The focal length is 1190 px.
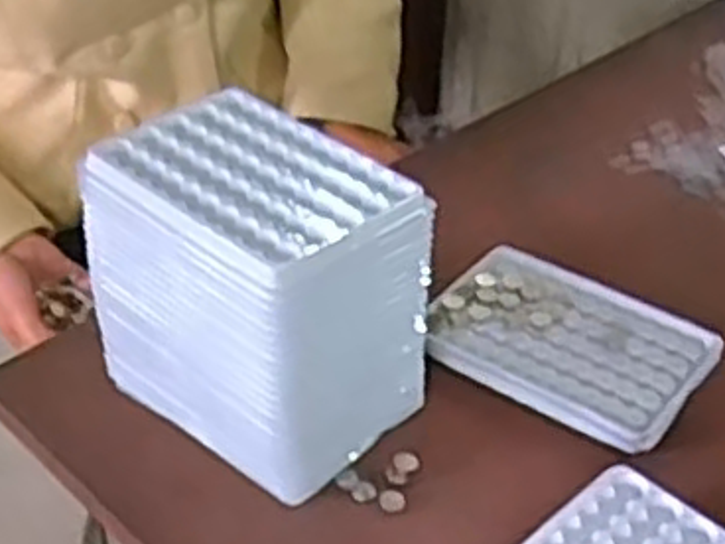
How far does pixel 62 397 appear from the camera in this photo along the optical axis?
0.574 meters

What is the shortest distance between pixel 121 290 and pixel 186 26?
0.436 metres

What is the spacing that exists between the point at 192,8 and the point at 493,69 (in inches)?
23.91

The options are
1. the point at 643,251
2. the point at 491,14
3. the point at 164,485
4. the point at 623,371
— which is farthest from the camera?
the point at 491,14

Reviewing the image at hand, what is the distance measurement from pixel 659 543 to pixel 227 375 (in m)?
0.185

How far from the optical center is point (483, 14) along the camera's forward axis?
1.418 meters

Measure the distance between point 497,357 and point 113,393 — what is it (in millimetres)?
189

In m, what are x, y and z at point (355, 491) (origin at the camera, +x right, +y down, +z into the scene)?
(-0.003, 0.098, 0.532)

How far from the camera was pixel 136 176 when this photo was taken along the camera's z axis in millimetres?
496

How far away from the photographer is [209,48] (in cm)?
94.0

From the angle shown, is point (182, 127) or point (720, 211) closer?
point (182, 127)

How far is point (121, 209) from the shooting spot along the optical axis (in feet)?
1.635

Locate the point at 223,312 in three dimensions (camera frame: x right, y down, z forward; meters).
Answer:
(-0.055, 0.016, 0.474)

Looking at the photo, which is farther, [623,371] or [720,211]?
[720,211]

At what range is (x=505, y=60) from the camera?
142.1 centimetres

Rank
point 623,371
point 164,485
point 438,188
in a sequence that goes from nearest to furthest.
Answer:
point 164,485, point 623,371, point 438,188

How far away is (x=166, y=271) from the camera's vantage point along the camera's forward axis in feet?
1.621

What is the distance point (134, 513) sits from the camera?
51.4 centimetres

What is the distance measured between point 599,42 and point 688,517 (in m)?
0.901

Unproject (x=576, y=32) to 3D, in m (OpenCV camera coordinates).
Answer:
(0.235, -0.264, 1.327)

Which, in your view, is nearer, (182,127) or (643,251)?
(182,127)

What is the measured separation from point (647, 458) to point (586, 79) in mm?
360

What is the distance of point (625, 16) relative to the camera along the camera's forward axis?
4.165 feet
